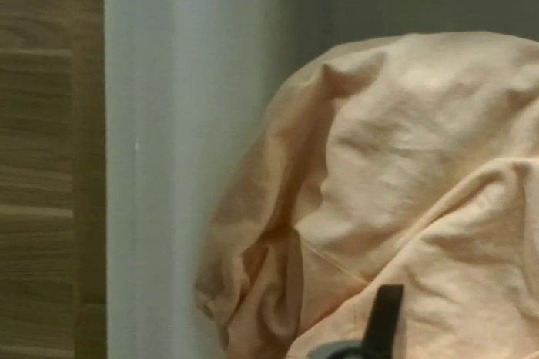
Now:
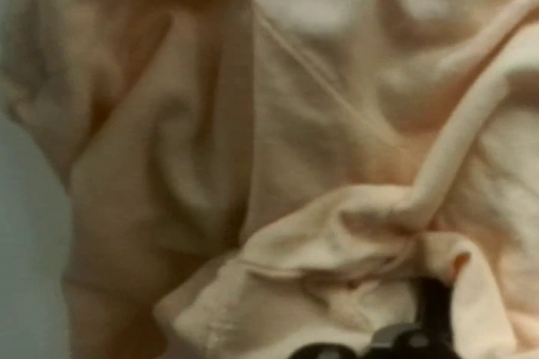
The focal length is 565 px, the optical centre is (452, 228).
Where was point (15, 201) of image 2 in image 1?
[202, 347]
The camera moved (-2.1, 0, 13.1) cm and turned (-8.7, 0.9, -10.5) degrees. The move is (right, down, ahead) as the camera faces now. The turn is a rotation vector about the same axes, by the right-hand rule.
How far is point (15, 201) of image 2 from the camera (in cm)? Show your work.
Match in image 1: (202, 347)
Lens distortion: small
With the camera's turn undone = (202, 347) rotated by (8.7, -0.9, 10.5) degrees = (185, 213)
Parallax in x = 185 - 15 = 170 px
Pixels from centre = 185 - 452 = -267 px
Depth = (focal length * move right - pixels from centre * move ahead) / parallax = (565 * (-2.1) - (-267) * 13.1) / 170 = (-1186.5 - (-3497.7)) / 170 = 2311.2 / 170 = 13.6 cm
